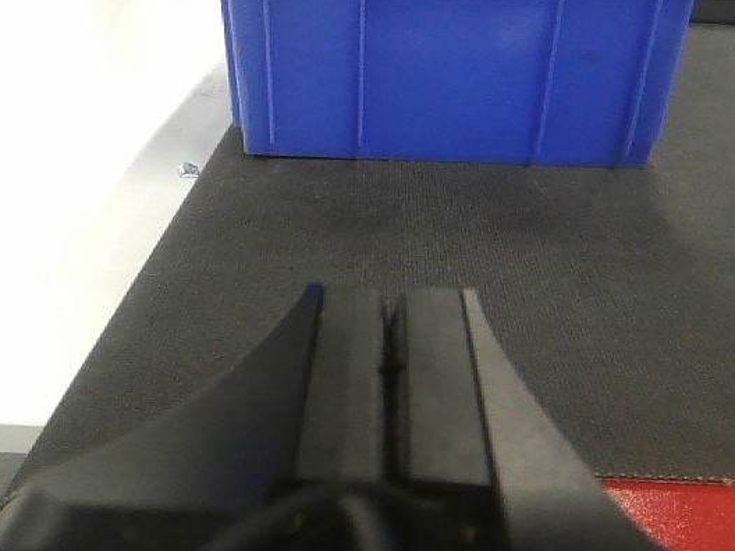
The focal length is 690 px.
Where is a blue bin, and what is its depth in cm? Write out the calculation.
Location: (405, 25)
Edges: (224, 19), (684, 36)
Apparent span = sqrt((684 - 224)**2 + (36 - 19)**2) = 460 px
Physical span ~ 32.0 cm
Distance = focal length * physical span / apparent span = 690 * 32.0 / 460 = 48.0 cm
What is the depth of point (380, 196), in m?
0.467
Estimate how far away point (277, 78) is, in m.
0.491
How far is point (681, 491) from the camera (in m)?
0.256
